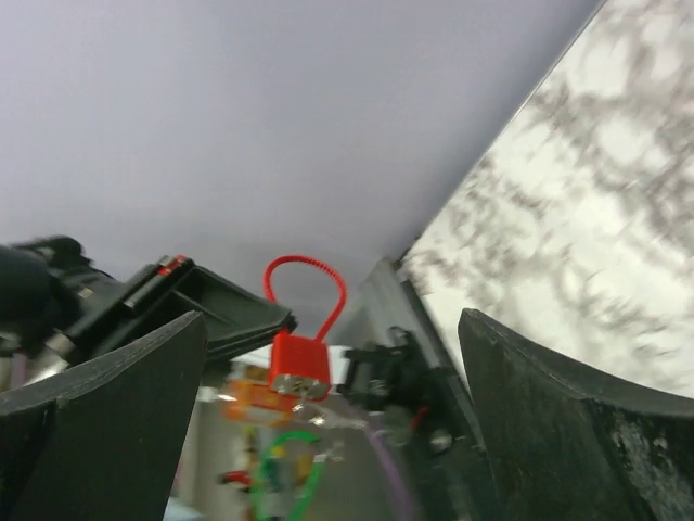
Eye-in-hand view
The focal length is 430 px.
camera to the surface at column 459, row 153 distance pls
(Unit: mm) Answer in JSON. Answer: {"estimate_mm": 758}
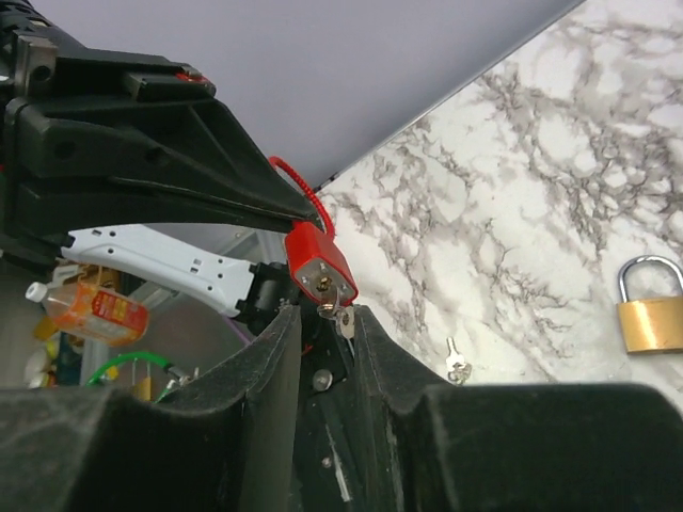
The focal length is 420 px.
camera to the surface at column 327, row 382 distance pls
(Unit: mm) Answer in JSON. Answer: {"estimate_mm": 557}
